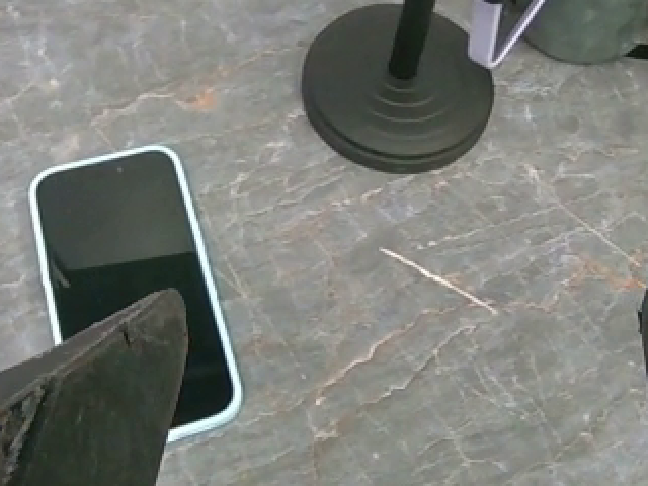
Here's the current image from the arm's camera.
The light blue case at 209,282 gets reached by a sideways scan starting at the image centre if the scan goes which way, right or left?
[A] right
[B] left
[B] left

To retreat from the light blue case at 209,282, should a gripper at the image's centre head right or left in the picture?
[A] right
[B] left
[A] right

